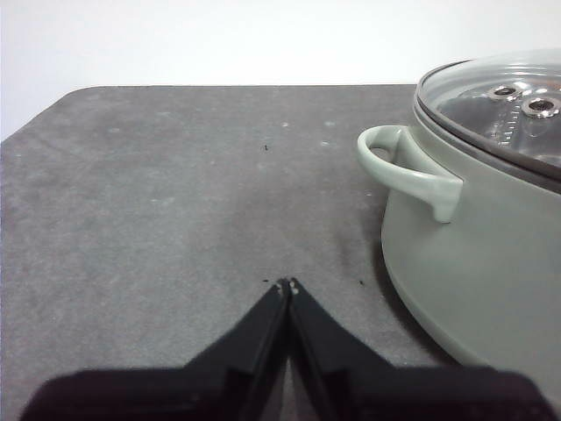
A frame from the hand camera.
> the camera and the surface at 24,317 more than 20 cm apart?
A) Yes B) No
A
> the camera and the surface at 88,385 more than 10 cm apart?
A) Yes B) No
B
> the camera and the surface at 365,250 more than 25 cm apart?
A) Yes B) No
A
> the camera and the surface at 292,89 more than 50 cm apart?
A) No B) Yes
B
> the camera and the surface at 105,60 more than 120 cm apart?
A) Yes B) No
B
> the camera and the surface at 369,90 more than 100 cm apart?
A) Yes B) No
B
